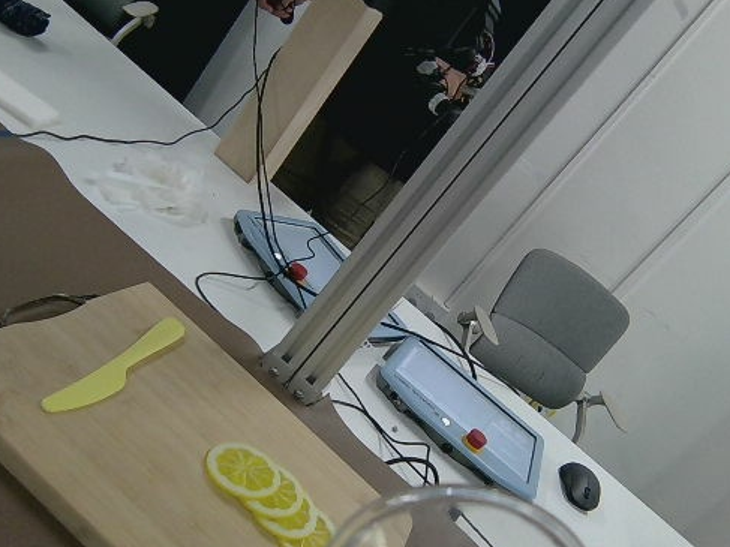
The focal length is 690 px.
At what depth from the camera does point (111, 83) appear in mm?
1309

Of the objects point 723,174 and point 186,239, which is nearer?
point 186,239

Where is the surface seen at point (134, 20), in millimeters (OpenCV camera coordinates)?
(-758, -833, 2331)

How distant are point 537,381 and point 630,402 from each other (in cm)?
64.0

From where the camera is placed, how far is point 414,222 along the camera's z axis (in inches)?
24.08

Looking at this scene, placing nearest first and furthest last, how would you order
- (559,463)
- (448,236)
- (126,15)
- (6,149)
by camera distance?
1. (448,236)
2. (6,149)
3. (559,463)
4. (126,15)

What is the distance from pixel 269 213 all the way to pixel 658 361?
5.843 feet

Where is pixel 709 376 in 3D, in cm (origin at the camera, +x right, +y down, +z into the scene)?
(123.9, 37.2, 243.8)

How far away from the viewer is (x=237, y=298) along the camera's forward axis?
0.984 meters

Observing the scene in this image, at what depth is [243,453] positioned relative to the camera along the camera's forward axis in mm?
545

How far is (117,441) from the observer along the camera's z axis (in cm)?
48.6

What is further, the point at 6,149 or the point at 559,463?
the point at 559,463

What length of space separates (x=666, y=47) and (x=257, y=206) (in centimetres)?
163.5

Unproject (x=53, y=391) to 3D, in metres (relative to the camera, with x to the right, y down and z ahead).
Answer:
(-0.216, 0.082, 0.486)

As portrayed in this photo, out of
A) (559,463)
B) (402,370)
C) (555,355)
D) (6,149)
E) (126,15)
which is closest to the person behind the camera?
(6,149)

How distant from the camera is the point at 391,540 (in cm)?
18.5

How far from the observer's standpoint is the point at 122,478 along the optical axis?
0.465m

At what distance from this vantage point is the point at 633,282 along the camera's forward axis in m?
2.434

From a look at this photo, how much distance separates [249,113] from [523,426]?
75.4cm

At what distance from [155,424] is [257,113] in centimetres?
88.6

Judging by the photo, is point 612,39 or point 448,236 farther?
point 448,236

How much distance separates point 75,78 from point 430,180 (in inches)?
34.46

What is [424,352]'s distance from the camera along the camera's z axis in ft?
3.820
